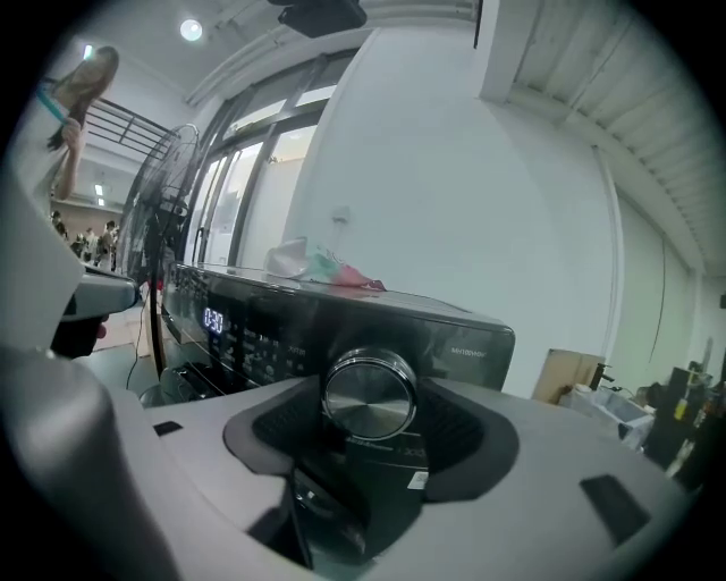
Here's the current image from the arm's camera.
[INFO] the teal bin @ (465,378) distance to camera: Teal bin not found
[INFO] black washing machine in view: Yes
